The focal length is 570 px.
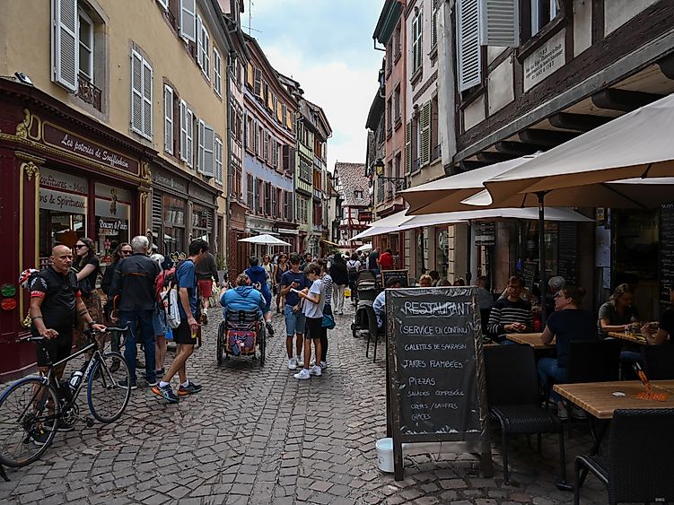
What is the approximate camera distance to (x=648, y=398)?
3.85 m

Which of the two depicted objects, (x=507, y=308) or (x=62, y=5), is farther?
(x=62, y=5)

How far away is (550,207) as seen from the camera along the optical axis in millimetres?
8505

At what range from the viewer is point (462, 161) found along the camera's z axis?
12817 mm

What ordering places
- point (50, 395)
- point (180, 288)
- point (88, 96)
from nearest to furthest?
point (50, 395), point (180, 288), point (88, 96)

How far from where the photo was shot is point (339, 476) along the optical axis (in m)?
4.52

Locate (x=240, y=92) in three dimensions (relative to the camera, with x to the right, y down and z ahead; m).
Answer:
(-4.64, -7.72, 27.62)

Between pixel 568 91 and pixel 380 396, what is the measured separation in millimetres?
4490

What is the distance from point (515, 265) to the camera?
536 inches

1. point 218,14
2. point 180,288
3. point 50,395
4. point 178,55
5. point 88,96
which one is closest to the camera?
point 50,395

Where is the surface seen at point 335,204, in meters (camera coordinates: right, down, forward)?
(-0.25, -6.48, 77.94)

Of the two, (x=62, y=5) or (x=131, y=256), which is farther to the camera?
(x=62, y=5)

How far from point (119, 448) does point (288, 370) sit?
3.49m

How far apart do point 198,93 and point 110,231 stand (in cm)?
884

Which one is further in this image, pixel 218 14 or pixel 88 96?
pixel 218 14

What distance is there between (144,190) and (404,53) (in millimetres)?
14351

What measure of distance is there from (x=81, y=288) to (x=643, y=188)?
728cm

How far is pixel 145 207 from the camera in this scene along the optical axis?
13493 millimetres

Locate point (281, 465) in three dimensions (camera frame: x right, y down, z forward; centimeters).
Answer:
(-47, 178, 479)

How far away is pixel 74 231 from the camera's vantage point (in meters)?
10.1

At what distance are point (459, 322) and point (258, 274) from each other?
772 centimetres

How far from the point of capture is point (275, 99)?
119 feet

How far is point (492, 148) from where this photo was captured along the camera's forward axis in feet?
35.2
